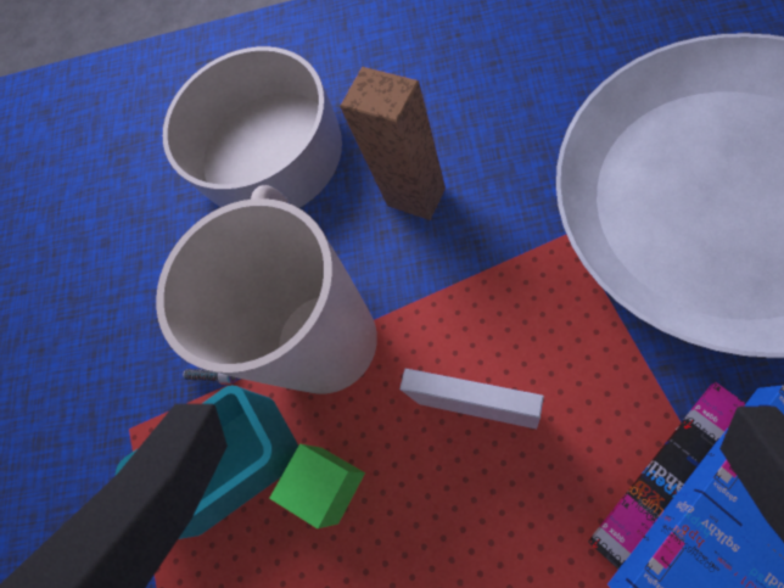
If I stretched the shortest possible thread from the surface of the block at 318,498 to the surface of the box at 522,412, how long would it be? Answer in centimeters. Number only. 5.4
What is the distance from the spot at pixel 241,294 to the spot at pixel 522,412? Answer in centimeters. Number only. 18.0
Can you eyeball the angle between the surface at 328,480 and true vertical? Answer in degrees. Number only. 90
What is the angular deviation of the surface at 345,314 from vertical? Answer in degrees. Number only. 4
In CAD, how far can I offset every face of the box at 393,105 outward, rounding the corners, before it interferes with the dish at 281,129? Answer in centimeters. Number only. 5.1
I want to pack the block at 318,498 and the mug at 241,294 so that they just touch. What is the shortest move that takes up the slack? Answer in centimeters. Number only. 3.2
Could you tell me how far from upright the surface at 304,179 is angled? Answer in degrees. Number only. 3
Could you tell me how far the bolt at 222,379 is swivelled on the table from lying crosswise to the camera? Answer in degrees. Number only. 5
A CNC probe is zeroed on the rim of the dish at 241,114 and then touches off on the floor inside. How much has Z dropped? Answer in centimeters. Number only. 4.2
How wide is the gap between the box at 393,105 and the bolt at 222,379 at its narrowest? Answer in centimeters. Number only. 15.9
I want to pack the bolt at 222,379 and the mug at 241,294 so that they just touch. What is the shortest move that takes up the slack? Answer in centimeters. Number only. 2.8
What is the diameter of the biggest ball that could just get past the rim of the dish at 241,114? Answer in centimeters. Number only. 11.7
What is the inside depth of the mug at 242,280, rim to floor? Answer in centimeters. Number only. 10.8
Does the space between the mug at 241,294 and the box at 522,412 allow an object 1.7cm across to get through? Yes.
